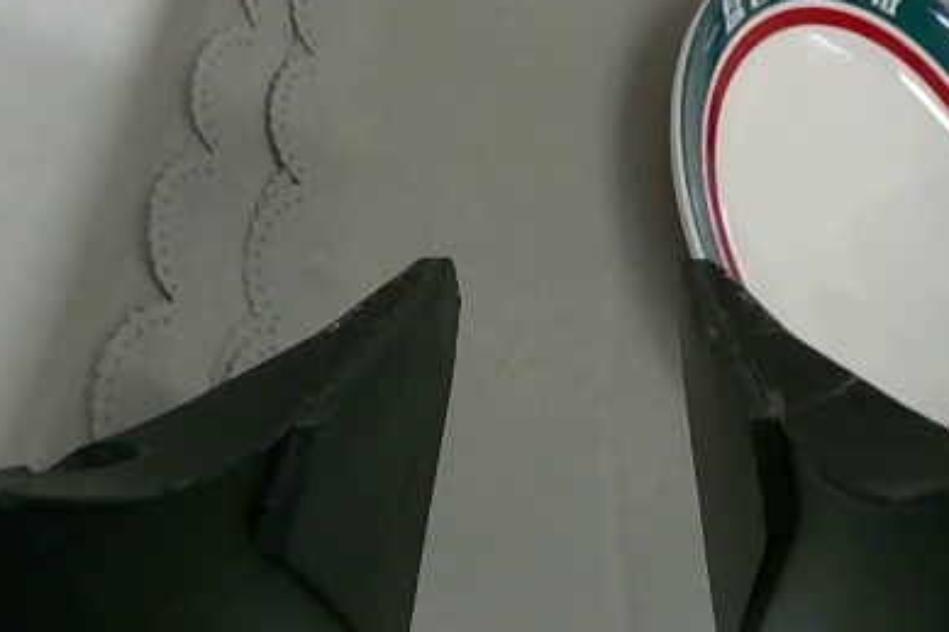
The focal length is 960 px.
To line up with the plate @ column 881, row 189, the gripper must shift right.
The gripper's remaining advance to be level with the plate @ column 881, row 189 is 132 millimetres.
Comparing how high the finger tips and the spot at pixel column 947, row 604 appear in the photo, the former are higher.
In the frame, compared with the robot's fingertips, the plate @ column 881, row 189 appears higher.
